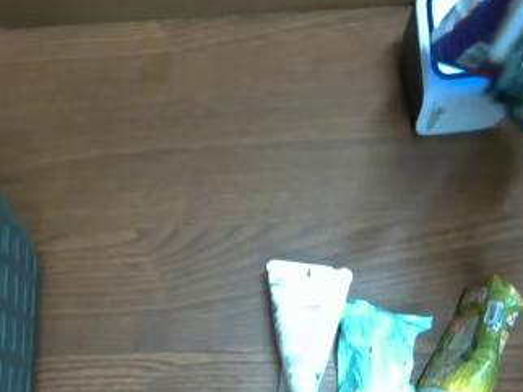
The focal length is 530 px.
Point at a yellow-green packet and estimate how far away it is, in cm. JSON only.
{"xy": [458, 378], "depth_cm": 42.1}
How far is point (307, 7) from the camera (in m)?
0.590
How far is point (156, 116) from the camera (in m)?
0.563
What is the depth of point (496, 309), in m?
0.432
